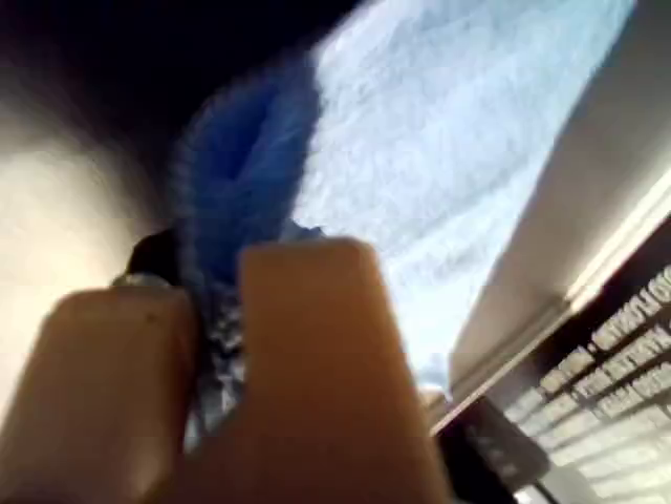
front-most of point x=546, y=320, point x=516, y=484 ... point x=546, y=320
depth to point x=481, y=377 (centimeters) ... 74
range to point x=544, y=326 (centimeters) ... 71
